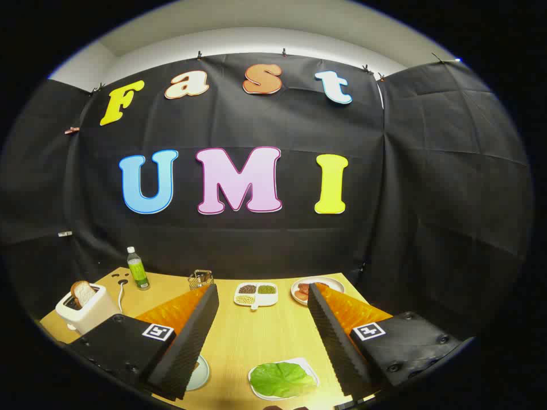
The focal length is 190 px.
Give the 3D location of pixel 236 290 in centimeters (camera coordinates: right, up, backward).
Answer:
(-14.1, -37.4, -63.4)

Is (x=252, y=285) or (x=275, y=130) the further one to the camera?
(x=275, y=130)

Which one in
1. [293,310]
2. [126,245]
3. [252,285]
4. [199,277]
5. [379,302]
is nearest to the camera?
[293,310]

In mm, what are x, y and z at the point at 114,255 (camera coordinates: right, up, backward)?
(-888, -313, -727)

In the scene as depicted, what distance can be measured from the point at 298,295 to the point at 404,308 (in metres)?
0.679

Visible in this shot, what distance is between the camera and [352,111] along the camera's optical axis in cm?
82.7

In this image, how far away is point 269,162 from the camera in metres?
0.783

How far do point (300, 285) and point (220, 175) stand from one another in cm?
60.5

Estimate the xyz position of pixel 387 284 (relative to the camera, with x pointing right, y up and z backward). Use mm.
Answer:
(628, -487, -795)

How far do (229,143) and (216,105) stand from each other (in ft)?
0.813

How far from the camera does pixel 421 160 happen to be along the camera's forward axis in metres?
0.696

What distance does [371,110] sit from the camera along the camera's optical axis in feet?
2.758

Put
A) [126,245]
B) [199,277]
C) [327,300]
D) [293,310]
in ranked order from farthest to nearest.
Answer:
1. [126,245]
2. [199,277]
3. [293,310]
4. [327,300]

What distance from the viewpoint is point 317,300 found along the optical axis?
0.113 m

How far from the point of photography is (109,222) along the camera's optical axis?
2.327 feet

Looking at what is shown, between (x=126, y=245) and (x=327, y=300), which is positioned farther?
(x=126, y=245)

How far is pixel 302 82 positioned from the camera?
78.1cm

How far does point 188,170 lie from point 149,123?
0.393 metres

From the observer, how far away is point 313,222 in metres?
0.835

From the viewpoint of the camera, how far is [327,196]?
2.744 feet

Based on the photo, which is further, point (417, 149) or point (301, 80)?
point (301, 80)

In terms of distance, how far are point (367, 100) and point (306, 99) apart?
407mm

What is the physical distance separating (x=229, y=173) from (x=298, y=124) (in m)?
0.415
